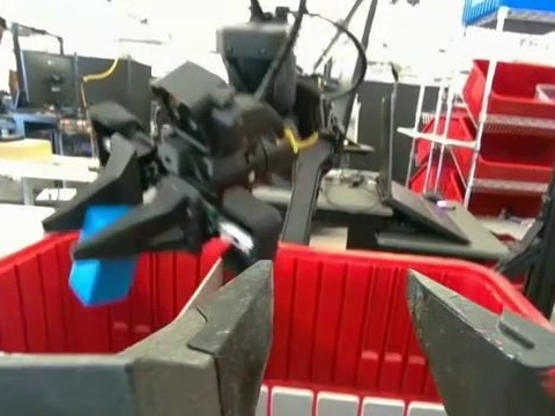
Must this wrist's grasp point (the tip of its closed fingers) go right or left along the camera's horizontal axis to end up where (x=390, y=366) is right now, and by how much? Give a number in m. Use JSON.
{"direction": "right", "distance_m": 0.136}

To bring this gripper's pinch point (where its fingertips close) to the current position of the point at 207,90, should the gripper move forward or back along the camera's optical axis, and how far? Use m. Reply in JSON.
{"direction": "forward", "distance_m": 0.140}

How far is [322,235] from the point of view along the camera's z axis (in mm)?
1030

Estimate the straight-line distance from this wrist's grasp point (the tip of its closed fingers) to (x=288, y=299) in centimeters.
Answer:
39.4

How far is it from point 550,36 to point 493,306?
2.52 m

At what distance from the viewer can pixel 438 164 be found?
2.30 meters

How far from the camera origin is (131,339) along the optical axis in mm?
534

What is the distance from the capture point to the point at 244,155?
281mm

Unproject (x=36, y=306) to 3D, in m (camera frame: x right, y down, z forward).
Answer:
(-0.271, 0.111, 0.436)

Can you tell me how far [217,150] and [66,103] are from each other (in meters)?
3.96

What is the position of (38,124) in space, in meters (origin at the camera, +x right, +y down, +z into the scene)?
(-2.118, -0.746, 3.461)

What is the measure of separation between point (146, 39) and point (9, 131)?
2.06m

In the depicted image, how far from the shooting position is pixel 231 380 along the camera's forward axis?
69 mm

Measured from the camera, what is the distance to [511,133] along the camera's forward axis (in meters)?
1.86

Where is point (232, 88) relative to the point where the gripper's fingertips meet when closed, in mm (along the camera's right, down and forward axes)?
(-46, -99, 141)

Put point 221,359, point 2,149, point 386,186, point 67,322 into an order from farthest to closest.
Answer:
point 2,149 → point 386,186 → point 67,322 → point 221,359

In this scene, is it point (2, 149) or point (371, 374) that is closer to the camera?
point (371, 374)

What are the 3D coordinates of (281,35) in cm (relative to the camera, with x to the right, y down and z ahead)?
(0.3, -13.3, 28.9)

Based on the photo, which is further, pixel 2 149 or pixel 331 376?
pixel 2 149

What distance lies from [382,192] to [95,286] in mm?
902

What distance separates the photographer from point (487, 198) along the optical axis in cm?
203.1

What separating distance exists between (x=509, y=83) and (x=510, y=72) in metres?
0.06

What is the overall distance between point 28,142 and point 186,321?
3.00 metres

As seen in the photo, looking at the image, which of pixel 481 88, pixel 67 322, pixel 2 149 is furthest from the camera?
pixel 2 149

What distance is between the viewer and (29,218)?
1.00 meters

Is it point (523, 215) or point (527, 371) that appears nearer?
point (527, 371)

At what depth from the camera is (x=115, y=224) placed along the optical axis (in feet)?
0.78
